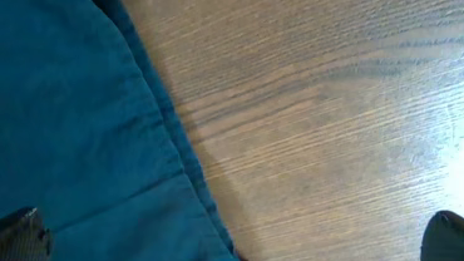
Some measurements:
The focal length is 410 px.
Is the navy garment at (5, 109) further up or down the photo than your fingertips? In the photo, the navy garment at (5, 109) appears further up.
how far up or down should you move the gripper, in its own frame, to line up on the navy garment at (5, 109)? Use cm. It's 6.7cm down.
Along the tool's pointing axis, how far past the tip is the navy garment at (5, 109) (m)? Estimated 0.182m.
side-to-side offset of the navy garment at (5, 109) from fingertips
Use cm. Should be 16.5cm left.
